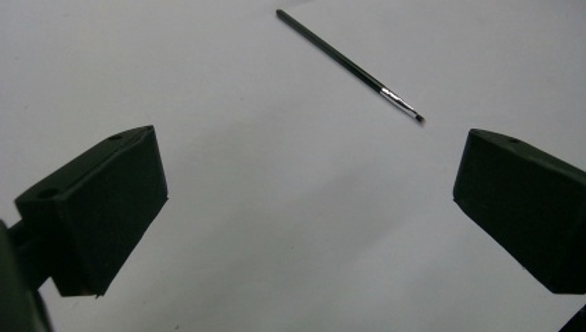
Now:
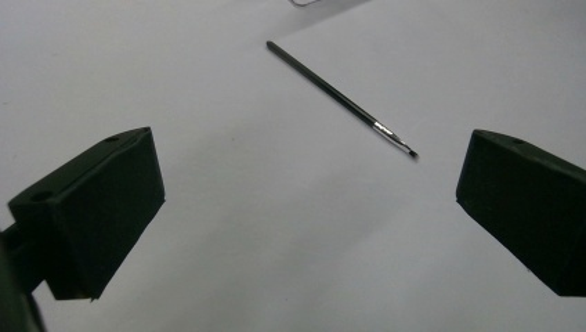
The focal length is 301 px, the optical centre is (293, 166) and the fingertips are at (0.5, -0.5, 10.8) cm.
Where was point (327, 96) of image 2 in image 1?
[336, 63]
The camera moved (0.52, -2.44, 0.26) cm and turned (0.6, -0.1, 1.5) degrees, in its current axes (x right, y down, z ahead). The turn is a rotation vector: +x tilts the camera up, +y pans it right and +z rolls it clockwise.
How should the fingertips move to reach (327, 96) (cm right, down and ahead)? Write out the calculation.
Match in image 1: (336, 63)
Lens distortion: small
Corrected for the turn = (336, 63) rotated by (-0.6, 0.1, -1.5) degrees = (334, 65)
Parallax in y = 65 − 96 = -31 px
Pixels from centre = 65 − 166 = -101 px
Depth = (focal length × move down − pixels from centre × move ahead) ÷ parallax = (301 × (-2.44) − (-101) × 0.26) ÷ (-31) = (-734.44 − (-26.26)) ÷ (-31) = -708.18 ÷ (-31) = 22.8 cm
Right of the camera = (x − centre x) × depth ÷ focal length = (327 − 293) × 22.8 ÷ 301 = 2.6 cm
Down from the camera = (y − centre y) × depth ÷ focal length = (96 − 166) × 22.8 ÷ 301 = -5.3 cm
From the fingertips = (right, down, depth) − fingertips = (2.6, -5.3, 22.8) − (0.5, -0.5, 10.8) = (2.1, -4.8, 12.0) cm
Would the fingertips close on that exact spot? no
